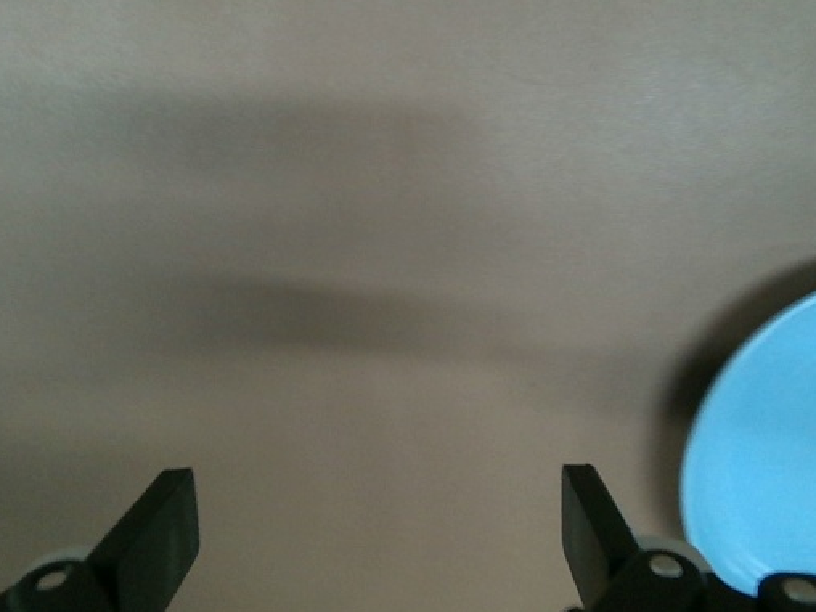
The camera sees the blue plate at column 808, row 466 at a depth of 29.1 cm.
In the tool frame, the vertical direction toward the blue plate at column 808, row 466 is down.
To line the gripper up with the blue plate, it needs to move 19.5 cm to the right.
